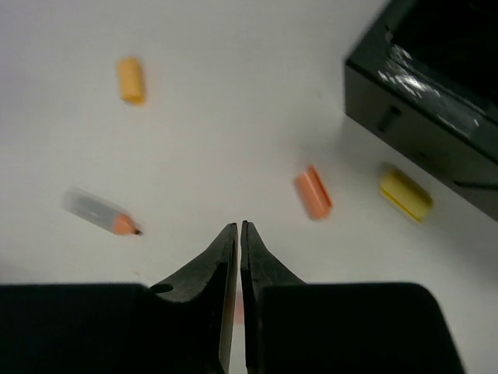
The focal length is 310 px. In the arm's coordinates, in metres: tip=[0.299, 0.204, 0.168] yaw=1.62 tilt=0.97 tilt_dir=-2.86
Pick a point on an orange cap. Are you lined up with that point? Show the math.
Orange cap: pixel (315, 198)
Going straight down, the gripper lands at: (294, 217)
Gap right in the image ~ 0.022 m
Gap up in the image ~ 0.017 m
Image right, in the arm's axes = (cos(yaw), sin(yaw)) = (cos(1.62), sin(1.62)) = (-0.049, 0.999)
Image up, in the arm's axes = (-sin(yaw), cos(yaw)) = (-0.999, -0.049)
Move = gap right * image right + gap up * image up = 0.022 * (-0.049, 0.999) + 0.017 * (-0.999, -0.049) = (-0.018, 0.021) m
Goal = tip + move = (0.299, 0.204) + (-0.018, 0.021) = (0.281, 0.225) m
Distance to move = sqrt((-0.018)**2 + 0.021**2) = 0.028 m
Lined up (within 0.02 m)? 0.028 >= 0.02, so no
